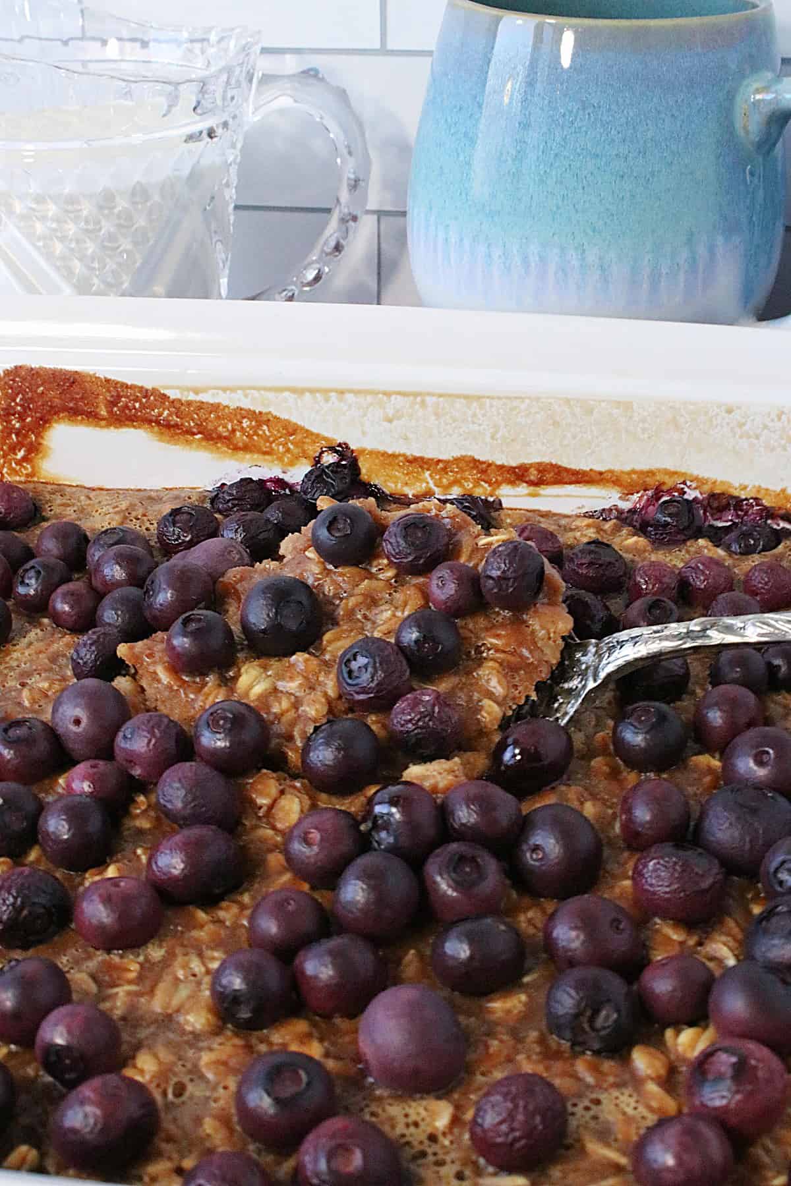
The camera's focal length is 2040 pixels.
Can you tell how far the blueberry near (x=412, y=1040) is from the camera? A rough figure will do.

Looks like 31 cm.

